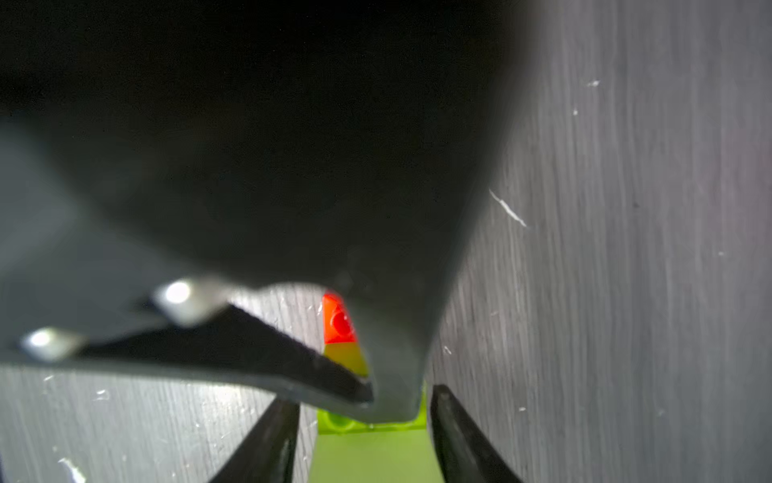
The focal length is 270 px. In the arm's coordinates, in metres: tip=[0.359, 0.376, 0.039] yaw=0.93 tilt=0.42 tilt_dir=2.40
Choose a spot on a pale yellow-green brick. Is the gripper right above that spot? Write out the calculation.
Pale yellow-green brick: at (371, 455)
Going straight down, the gripper lands at: (376, 397)
Offset right in the image ≈ -0.003 m
Offset up in the image ≈ 0.002 m
Image right, in the arm's axes = (cos(yaw), sin(yaw)) = (cos(0.93), sin(0.93)) = (0.598, 0.802)
Image up, in the arm's axes = (-sin(yaw), cos(yaw)) = (-0.802, 0.598)
Move = offset right × image right + offset up × image up = -0.003 × (0.598, 0.802) + 0.002 × (-0.802, 0.598) = (-0.003, -0.001) m
New position = tip + move = (0.359, 0.376) + (-0.003, -0.001) = (0.356, 0.375) m
Distance to move = √((-0.003)² + (-0.001)²) = 0.003 m
Lined up (within 0.02 m)? 0.003 < 0.02, so yes
